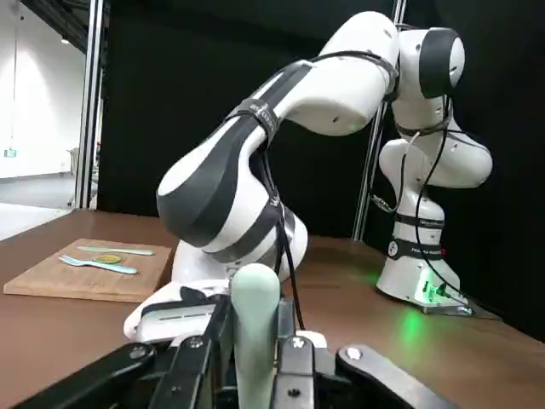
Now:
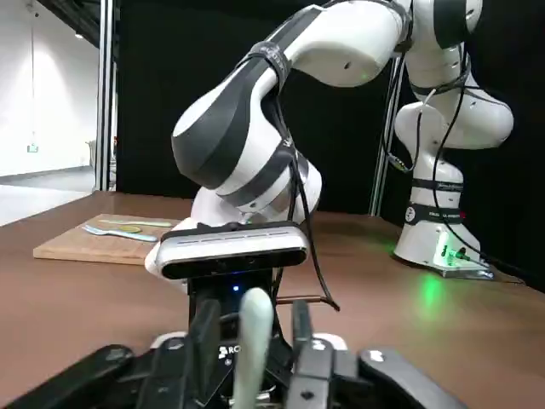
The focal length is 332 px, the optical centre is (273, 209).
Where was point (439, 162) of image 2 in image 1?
[422, 199]
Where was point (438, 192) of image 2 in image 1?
[420, 229]
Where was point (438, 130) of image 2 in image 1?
[422, 169]
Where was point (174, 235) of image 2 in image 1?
[156, 308]
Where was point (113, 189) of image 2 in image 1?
[94, 207]
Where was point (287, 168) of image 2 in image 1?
[273, 228]
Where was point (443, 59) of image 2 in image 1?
[427, 105]
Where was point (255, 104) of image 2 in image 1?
[243, 163]
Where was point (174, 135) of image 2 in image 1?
[160, 193]
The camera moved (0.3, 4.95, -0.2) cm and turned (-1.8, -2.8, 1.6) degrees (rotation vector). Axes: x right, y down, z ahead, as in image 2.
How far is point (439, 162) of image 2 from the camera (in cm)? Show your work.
In image 1: (422, 199)
Lens distortion: small
Corrected for the turn = (422, 199) rotated by (1.8, 2.8, -1.6) degrees = (442, 184)
Shift in y = 184 - 162 = 22 px
Pixels from centre = 184 - 209 = -25 px
Depth = (focal length * move down - pixels from centre * move ahead) / shift = (332 * 4.95 - (-25) * (-0.2)) / 22 = (1643.4 - 5) / 22 = 1638.4 / 22 = 74.5 cm
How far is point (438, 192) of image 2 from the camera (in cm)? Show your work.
In image 1: (420, 229)
Lens distortion: small
Corrected for the turn = (420, 229) rotated by (1.8, 2.8, -1.6) degrees = (440, 214)
Shift in y = 214 - 192 = 22 px
Pixels from centre = 214 - 209 = 5 px
Depth = (focal length * move down - pixels from centre * move ahead) / shift = (332 * 4.95 - 5 * (-0.2)) / 22 = (1643.4 - (-1)) / 22 = 1644.4 / 22 = 74.7 cm
